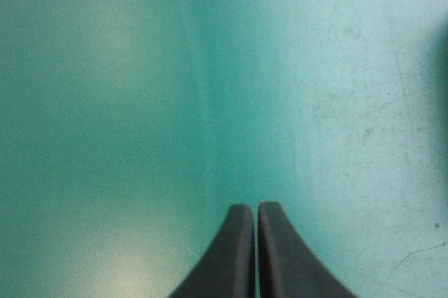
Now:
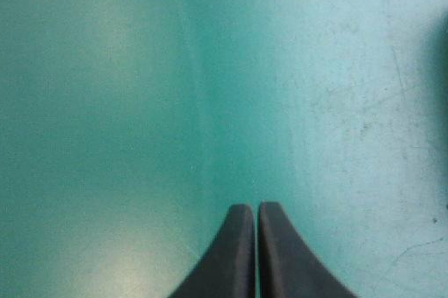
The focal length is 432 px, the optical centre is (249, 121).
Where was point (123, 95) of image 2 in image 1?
[126, 98]
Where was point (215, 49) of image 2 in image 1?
[218, 52]
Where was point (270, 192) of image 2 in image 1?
[272, 196]
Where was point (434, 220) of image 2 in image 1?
[436, 225]
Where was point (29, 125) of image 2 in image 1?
[31, 126]
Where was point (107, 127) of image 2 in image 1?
[109, 129]
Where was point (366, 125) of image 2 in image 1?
[368, 129]
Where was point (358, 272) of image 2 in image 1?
[359, 276]
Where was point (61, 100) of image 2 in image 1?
[64, 102]
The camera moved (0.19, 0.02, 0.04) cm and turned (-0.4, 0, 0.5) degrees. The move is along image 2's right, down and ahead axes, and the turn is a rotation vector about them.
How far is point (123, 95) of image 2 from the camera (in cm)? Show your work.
In image 1: (126, 98)
Lens distortion: small
Corrected for the turn = (126, 98) rotated by (0.4, 0, -0.5) degrees = (126, 96)
Disparity in x = 126 - 123 = 3 px, too small to triangulate
Depth ≈ 34.5 cm
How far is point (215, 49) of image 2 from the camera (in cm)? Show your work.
In image 1: (218, 52)
Lens distortion: small
Corrected for the turn = (218, 52) rotated by (0.4, 0, -0.5) degrees = (217, 49)
Disparity in x = 217 - 215 = 2 px, too small to triangulate
Depth ≈ 34.4 cm
